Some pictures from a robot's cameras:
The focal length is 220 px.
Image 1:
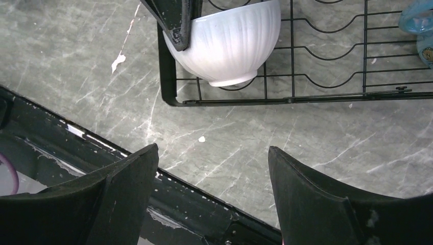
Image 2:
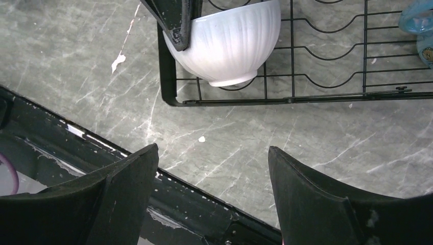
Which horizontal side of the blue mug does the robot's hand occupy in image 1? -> Left
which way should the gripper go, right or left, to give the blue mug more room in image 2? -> Left
